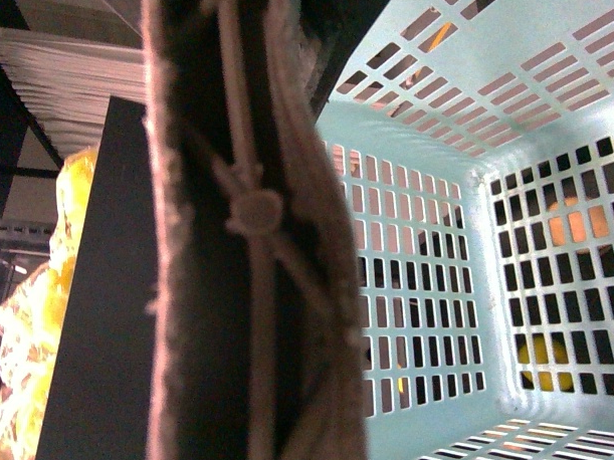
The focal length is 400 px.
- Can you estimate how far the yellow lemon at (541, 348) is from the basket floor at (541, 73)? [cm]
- 19.3 cm
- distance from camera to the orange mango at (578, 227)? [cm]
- 28.0 cm
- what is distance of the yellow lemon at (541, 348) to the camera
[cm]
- 29.3 cm
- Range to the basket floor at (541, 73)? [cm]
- 25.4 cm
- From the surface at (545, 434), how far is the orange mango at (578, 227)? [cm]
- 14.0 cm
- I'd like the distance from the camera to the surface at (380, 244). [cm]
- 29.4 cm
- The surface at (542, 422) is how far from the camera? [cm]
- 27.1 cm
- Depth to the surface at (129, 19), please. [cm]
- 5.5 cm
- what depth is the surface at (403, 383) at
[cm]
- 29.9 cm
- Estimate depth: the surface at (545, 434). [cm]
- 24.5 cm
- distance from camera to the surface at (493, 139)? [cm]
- 31.8 cm
